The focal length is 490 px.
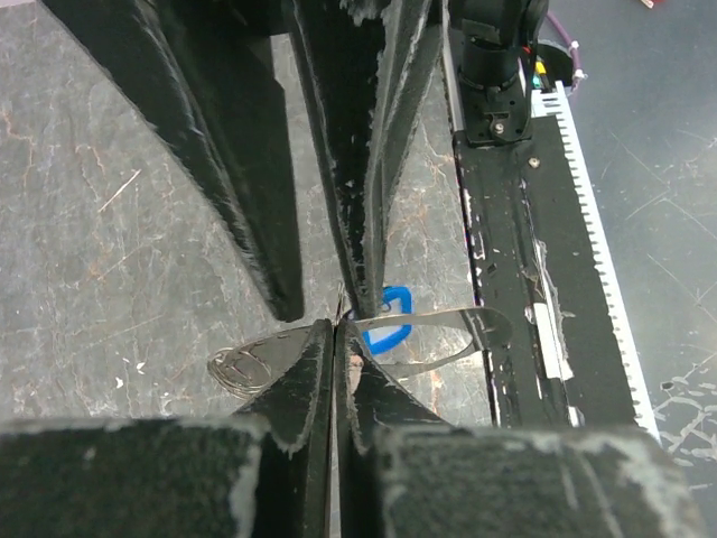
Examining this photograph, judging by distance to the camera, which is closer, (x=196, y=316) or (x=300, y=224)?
(x=196, y=316)

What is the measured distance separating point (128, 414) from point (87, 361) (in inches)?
2.94

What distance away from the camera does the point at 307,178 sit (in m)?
0.540

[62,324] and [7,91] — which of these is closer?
[62,324]

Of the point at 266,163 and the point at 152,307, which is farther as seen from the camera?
the point at 152,307

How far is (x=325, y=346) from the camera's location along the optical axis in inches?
4.76

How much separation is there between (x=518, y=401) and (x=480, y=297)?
100 mm

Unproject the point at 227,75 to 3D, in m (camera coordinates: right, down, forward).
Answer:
(-0.026, -0.039, 0.096)

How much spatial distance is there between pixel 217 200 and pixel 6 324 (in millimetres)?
535

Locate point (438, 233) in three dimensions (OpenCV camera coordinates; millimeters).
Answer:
(81, -36, 498)

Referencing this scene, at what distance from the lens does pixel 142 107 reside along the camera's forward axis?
0.285 ft

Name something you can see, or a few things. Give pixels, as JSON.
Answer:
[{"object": "keyring", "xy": [441, 323]}, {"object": "blue-headed key", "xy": [394, 303]}]

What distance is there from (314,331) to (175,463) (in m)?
0.106

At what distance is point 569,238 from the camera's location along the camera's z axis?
47.9 cm

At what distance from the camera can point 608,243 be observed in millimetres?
474

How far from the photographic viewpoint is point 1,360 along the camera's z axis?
0.483 meters

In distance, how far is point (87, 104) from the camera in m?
0.623

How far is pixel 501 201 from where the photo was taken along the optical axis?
0.506 meters
